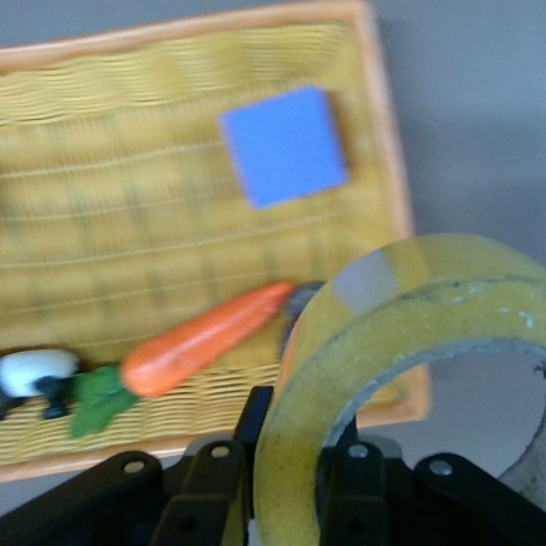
The carrot near 208,336, length end to end? Roughly is fine. Write numbers in words. -> Six inches
Can you tell how far the carrot near 208,336 is from the camera? Roughly is fine. Write numbers in words. -> Fourteen inches
